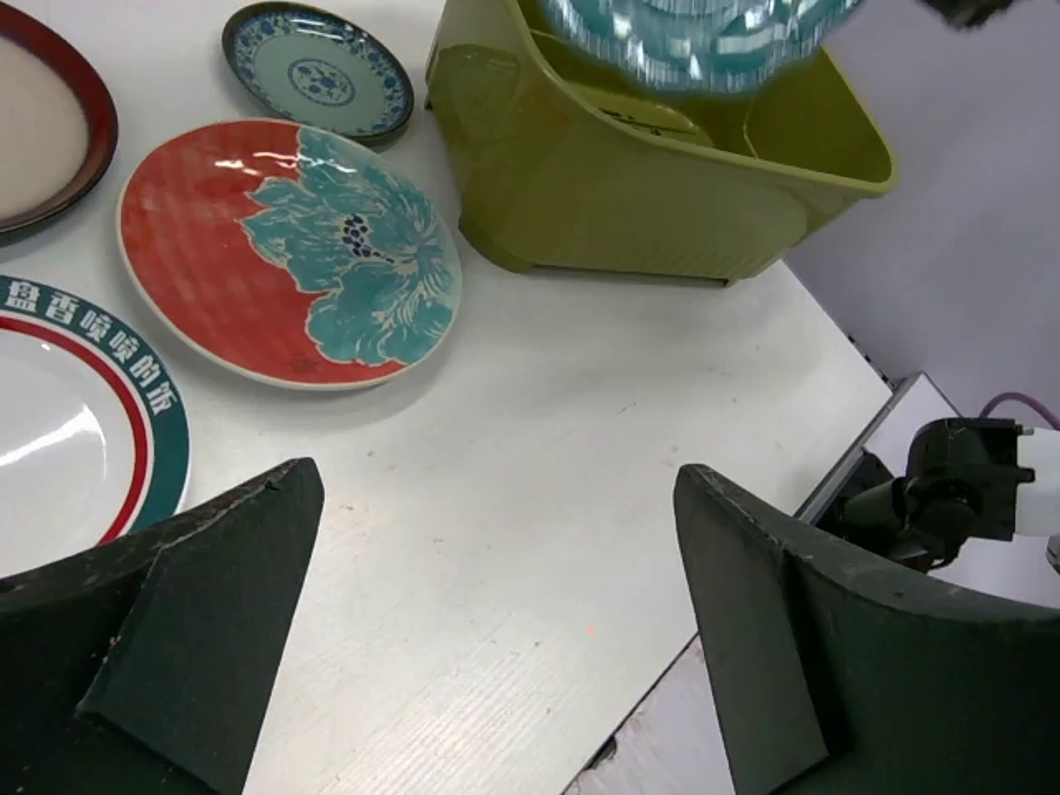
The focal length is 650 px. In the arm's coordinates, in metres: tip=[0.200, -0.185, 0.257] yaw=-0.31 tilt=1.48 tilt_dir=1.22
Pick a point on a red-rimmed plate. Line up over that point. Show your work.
Red-rimmed plate: pixel (60, 116)
Spot straight below the gripper: (296, 667)
Error right in the picture ~ -0.208 m
Error up in the picture ~ 0.302 m
Picture right, in the arm's axes = (cos(yaw), sin(yaw)) = (cos(-0.31), sin(-0.31)) = (0.952, -0.305)
Picture up, in the arm's axes = (-sin(yaw), cos(yaw)) = (0.305, 0.952)
Move = error right * picture right + error up * picture up = -0.208 * (0.952, -0.305) + 0.302 * (0.305, 0.952) = (-0.106, 0.351) m
Goal = tip + move = (0.200, -0.185) + (-0.106, 0.351) = (0.094, 0.166) m
Distance to move = sqrt((-0.106)**2 + 0.351**2) = 0.367 m
Lined up to begin with (within 0.02 m)? 0.367 >= 0.02, so no
